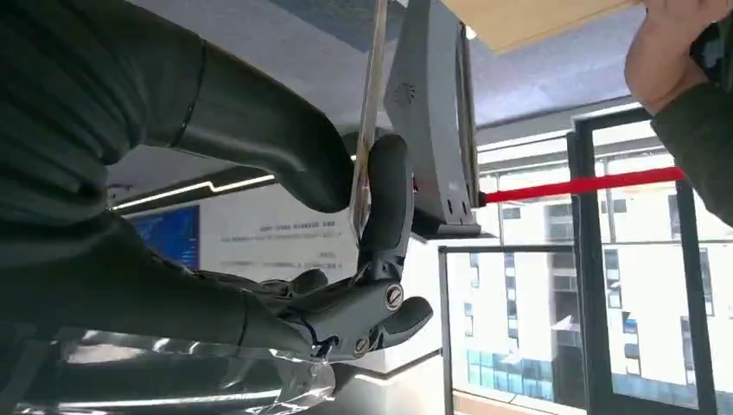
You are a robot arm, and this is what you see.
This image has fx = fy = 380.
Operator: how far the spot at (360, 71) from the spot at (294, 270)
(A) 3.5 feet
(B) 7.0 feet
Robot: B
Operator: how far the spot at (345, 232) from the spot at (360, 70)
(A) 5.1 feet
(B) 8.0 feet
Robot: A
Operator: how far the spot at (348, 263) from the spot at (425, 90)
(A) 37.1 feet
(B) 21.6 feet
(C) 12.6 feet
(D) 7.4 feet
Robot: D
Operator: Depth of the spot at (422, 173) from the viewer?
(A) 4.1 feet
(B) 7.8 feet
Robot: A
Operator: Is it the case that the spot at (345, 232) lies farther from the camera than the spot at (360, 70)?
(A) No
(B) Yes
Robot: B
